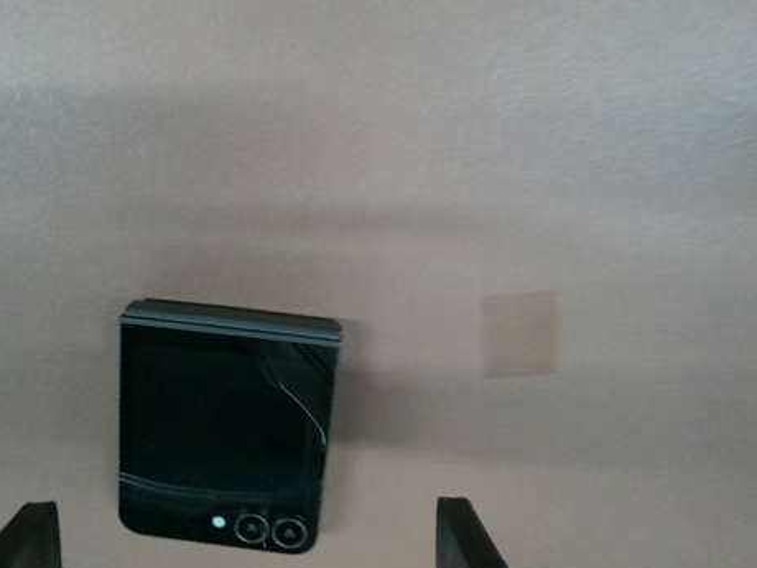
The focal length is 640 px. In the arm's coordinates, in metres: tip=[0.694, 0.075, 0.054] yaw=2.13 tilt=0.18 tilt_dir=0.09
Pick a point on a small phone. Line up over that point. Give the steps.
Small phone: pixel (226, 387)
Where the gripper would land: (271, 423)
Offset right in the picture ≈ -0.015 m
Offset up in the picture ≈ 0.013 m
Picture right, in the arm's axes = (cos(yaw), sin(yaw)) = (cos(2.13), sin(2.13)) = (-0.531, 0.848)
Picture up, in the arm's axes = (-sin(yaw), cos(yaw)) = (-0.848, -0.531)
Move = offset right × picture right + offset up × picture up = -0.015 × (-0.531, 0.848) + 0.013 × (-0.848, -0.531) = (-0.003, -0.020) m
Goal = tip + move = (0.694, 0.075) + (-0.003, -0.020) = (0.691, 0.055) m
Distance to move = √((-0.003)² + (-0.020)²) = 0.02022 m
Already lined up (within 0.02 m)? 0.02022 ≥ 0.02, so no
